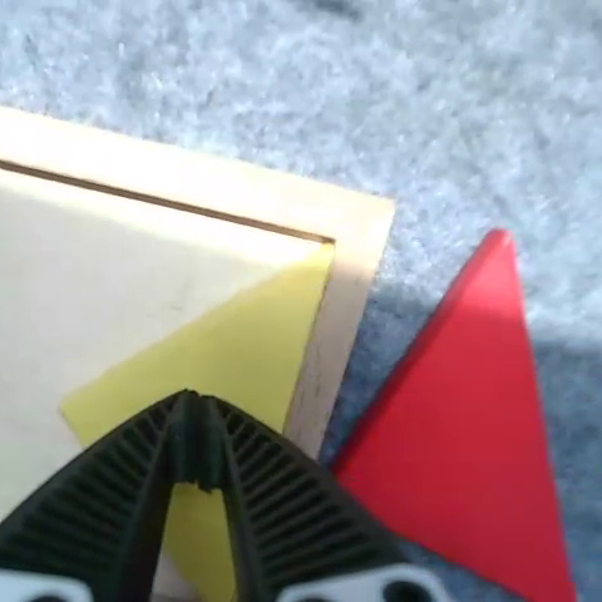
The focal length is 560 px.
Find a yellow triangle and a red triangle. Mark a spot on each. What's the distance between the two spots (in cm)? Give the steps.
Yellow triangle: at (240, 354), depth ~ 12.1 cm
Red triangle: at (445, 457), depth ~ 12.1 cm
Offset in the image plane ~ 4.9 cm
Depth offset = 12.1 - 12.1 = 0.0 cm
Straight-line distance = sqrt(offset in the image plane**2 + depth offset**2) = sqrt(4.9**2 + 0.0**2) = 4.9 cm
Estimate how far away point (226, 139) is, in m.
0.11
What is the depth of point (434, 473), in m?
0.12
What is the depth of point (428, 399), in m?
0.12
